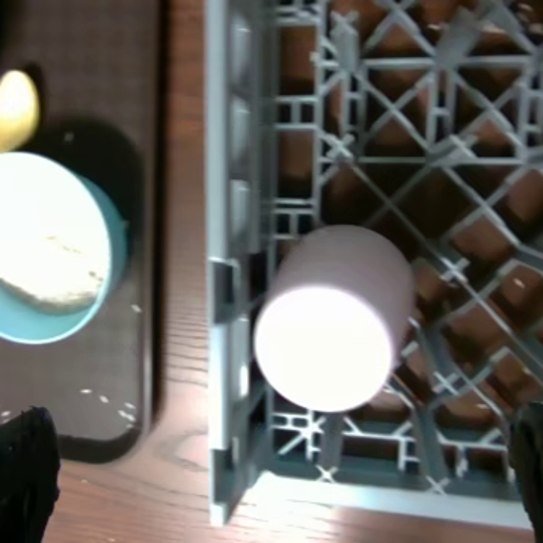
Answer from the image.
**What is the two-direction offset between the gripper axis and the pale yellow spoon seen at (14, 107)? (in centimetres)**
left 17.7 centimetres, up 3.4 centimetres

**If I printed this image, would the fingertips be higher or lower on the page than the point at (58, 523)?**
higher

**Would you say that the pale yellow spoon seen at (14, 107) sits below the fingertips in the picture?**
no

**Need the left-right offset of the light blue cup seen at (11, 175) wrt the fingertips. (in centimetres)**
left 16.8 centimetres

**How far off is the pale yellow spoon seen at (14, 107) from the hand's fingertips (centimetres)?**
around 32.3 centimetres

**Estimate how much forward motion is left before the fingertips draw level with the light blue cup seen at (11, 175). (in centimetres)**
around 23.0 centimetres

